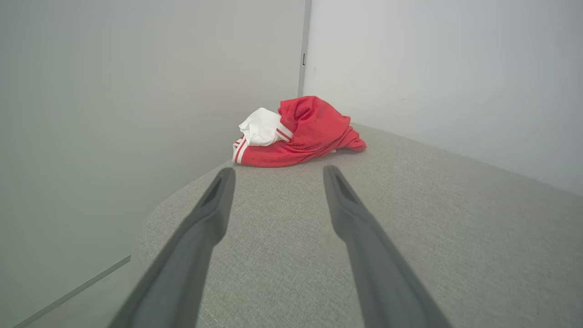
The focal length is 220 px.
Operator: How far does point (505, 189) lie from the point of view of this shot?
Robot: 33.6 centimeters.
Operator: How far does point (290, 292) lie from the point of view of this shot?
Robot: 20.7 centimeters.
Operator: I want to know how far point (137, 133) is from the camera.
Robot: 42.7 centimeters.
